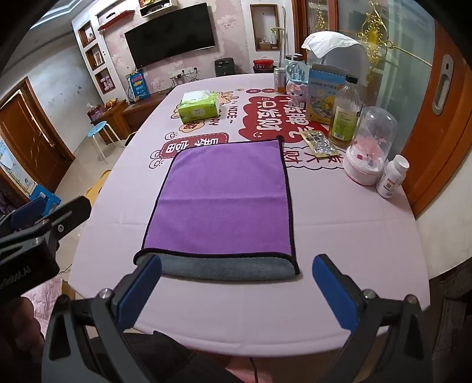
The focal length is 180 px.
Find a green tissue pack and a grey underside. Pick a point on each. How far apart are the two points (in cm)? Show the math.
Green tissue pack: pixel (199, 104), depth ~ 53.2 cm
Grey underside: pixel (254, 267), depth ~ 27.3 cm
Offset in the image plane ~ 46.0 cm
Depth offset = 53.2 - 27.3 = 25.9 cm
Distance = sqrt(offset in the image plane**2 + depth offset**2) = sqrt(46.0**2 + 25.9**2) = 52.8 cm
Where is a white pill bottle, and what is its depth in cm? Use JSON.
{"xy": [387, 184], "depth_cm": 29.2}
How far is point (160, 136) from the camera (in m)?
0.561
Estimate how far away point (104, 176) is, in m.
0.981
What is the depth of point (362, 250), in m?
0.270
